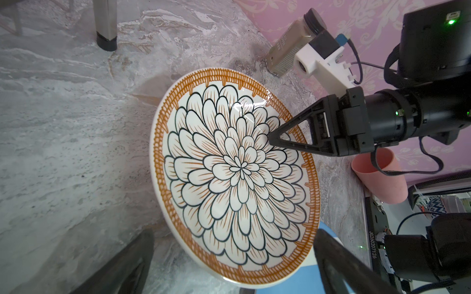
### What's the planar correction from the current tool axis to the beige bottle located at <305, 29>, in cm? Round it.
The gripper should go 12cm right and 12cm up.

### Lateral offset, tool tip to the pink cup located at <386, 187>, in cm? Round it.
32cm right or so.

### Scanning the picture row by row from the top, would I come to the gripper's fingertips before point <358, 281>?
Yes.

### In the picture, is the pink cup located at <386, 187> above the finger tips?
Yes.

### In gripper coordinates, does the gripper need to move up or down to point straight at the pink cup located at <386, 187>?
Go down.

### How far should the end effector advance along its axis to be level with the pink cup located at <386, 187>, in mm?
205mm along the approach axis.

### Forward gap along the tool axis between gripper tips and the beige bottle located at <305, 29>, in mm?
256mm forward.

